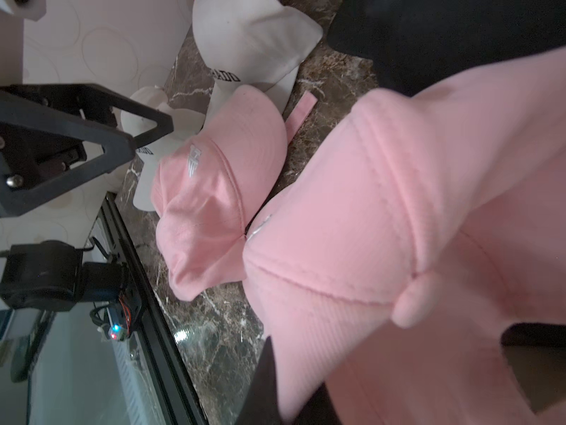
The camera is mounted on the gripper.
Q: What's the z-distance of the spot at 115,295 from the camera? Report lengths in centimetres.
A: 41.7
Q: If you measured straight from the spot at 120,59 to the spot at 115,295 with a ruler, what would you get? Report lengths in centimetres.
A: 49.2
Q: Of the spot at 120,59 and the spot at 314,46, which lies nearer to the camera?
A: spot at 314,46
